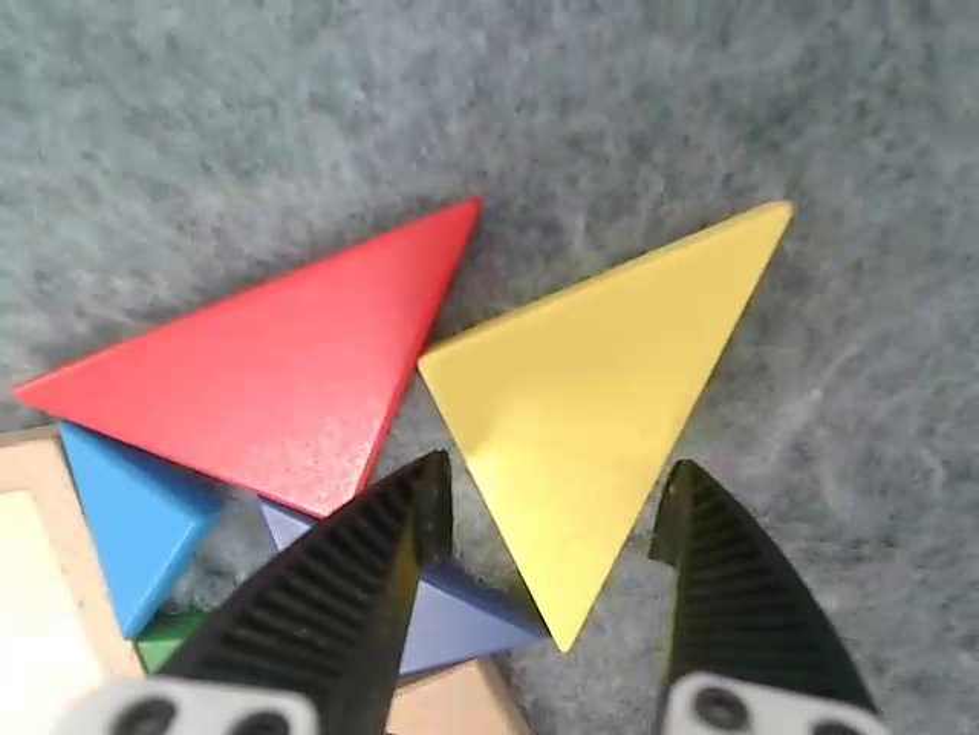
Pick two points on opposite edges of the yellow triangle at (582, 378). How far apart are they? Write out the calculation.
True size ≈ 4.2 cm
Edge pixels: (478, 324), (681, 430)
Apparent size = sqrt((681 - 478)^2 + (430 - 324)^2) = 229 px
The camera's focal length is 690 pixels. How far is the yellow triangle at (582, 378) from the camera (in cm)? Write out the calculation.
Depth = focal length * true size / apparent size = 690 * 4.2 / 229 = 12.7 cm
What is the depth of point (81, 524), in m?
0.142
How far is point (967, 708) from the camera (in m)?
0.144
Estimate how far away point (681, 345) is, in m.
0.123
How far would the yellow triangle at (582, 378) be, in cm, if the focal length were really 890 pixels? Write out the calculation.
Depth = focal length * true size / apparent size = 890 * 4.2 / 229 = 16.3 cm
